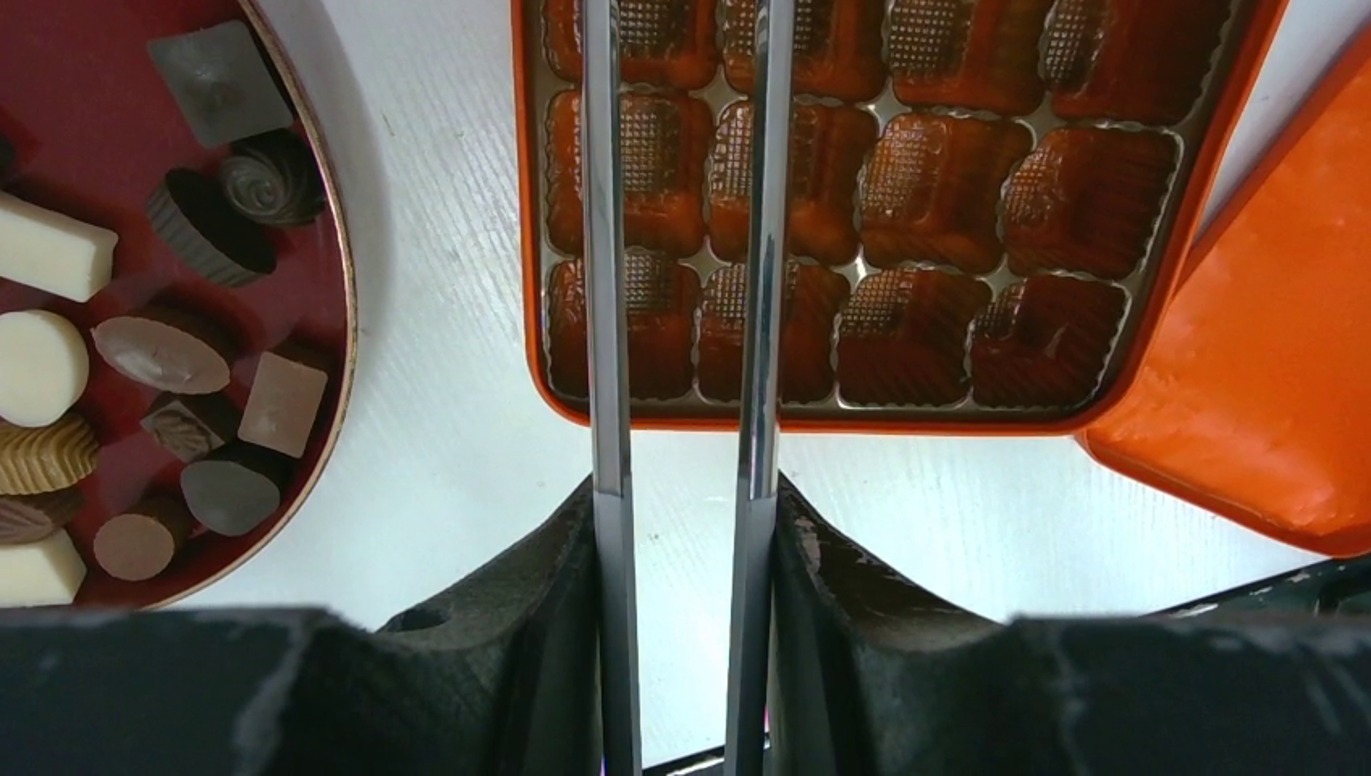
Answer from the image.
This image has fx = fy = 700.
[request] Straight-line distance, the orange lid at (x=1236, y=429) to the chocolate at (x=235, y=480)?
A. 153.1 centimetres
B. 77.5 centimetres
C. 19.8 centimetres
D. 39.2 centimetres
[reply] D
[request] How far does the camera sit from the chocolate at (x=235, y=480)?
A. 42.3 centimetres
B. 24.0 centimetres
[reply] B
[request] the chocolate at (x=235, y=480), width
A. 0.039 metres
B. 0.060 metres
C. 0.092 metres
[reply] A
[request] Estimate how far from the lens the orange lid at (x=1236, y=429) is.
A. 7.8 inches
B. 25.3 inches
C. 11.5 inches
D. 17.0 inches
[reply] C
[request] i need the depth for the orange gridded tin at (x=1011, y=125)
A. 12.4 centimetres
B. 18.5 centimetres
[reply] B
